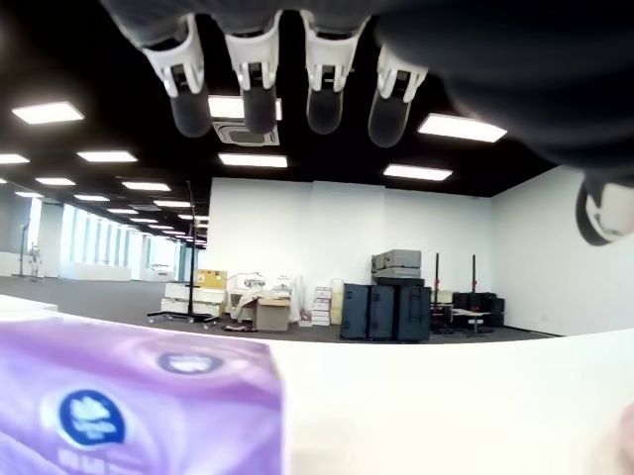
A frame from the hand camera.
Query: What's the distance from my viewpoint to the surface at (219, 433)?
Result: ~4.2 in
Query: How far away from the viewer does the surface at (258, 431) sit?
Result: ~4.3 in
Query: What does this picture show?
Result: A robot hand's fingers hang over a white table with a soft-looking pack on it, in a large, mostly open indoor space with boxes and cases near the far wall.
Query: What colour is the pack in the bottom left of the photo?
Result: It is purple.
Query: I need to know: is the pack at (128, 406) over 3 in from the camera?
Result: yes
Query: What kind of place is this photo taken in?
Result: It is a large, open indoor space that looks like an office.
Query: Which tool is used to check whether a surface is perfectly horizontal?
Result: A spirit level is used for that.
